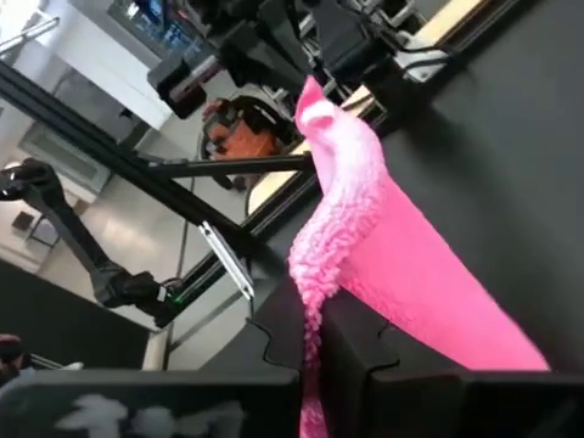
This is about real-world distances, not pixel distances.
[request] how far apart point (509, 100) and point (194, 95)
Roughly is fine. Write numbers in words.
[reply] Fifteen inches.
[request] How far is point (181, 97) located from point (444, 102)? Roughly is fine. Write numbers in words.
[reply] Sixteen inches.
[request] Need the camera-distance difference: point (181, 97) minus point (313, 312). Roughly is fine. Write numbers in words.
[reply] Nine inches.
